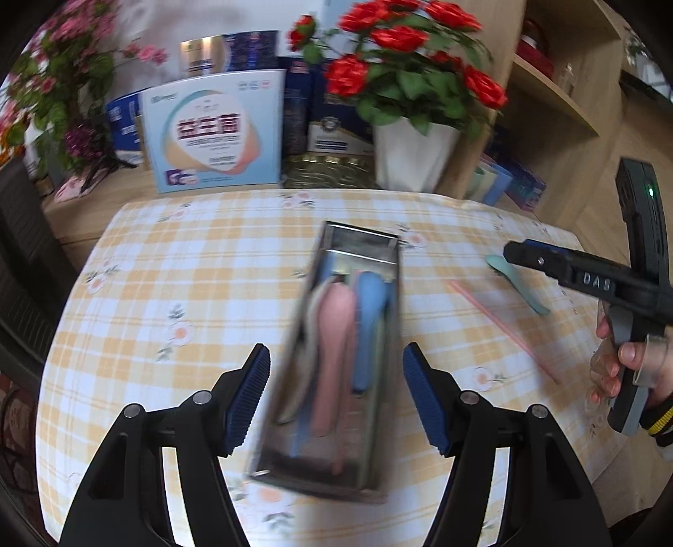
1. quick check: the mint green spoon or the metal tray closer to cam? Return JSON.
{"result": "metal tray"}
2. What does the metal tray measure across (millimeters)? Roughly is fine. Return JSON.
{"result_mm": 94}
